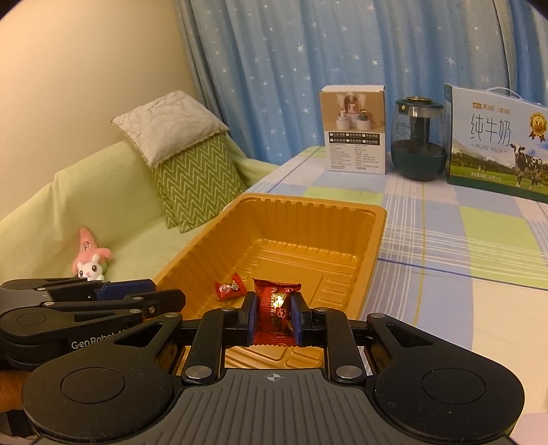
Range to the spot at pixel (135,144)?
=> 974 millimeters
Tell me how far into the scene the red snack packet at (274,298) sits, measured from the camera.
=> 136 millimeters
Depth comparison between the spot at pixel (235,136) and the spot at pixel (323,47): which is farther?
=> The spot at pixel (235,136)
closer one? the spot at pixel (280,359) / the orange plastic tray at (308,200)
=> The spot at pixel (280,359)
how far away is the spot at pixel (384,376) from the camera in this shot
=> 53 millimeters
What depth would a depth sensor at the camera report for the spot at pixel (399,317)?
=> 239 millimeters
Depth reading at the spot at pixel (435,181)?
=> 443 millimeters
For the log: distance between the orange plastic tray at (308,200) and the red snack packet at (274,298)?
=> 222 millimeters
